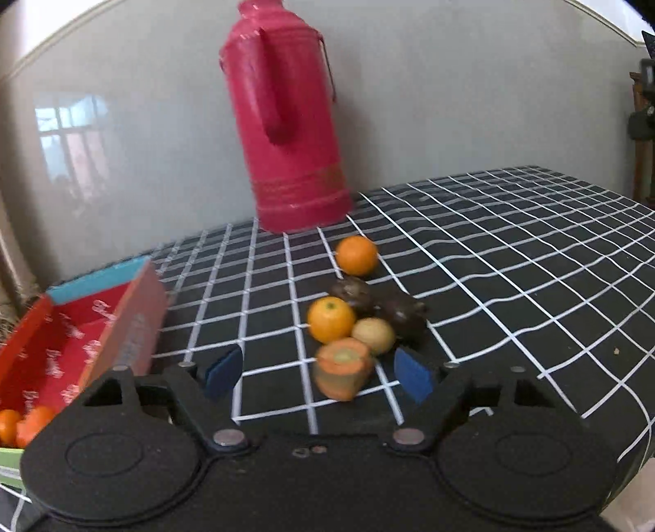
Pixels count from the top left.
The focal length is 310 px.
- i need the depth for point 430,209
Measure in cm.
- Roughly 39.1 cm.
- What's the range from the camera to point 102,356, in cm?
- Looks like 14.6 cm.
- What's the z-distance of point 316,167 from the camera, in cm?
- Maybe 37.3 cm.
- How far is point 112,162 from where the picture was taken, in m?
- I'd estimate 0.432 m.
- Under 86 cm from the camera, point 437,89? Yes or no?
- yes
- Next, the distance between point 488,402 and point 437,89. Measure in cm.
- About 57.4 cm, straight-line.
